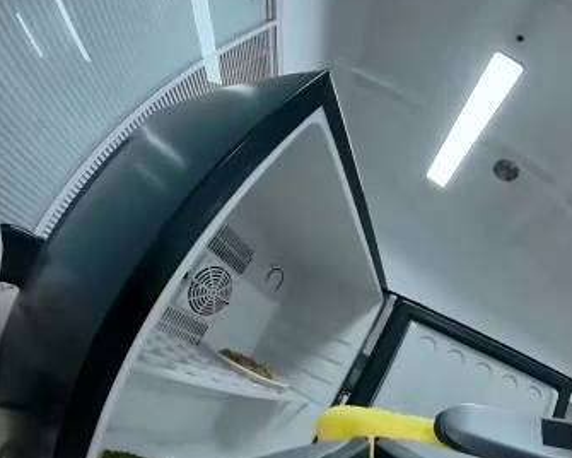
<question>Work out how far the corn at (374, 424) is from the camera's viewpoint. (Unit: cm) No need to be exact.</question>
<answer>About 12 cm.</answer>
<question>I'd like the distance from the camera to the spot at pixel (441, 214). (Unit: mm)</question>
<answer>About 2539 mm.</answer>
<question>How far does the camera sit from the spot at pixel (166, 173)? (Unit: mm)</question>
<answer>About 183 mm.</answer>
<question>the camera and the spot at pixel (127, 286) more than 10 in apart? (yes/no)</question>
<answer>No.</answer>
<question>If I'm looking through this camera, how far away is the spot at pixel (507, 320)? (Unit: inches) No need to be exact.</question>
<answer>About 82 in.</answer>
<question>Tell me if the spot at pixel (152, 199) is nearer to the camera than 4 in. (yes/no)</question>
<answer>No.</answer>
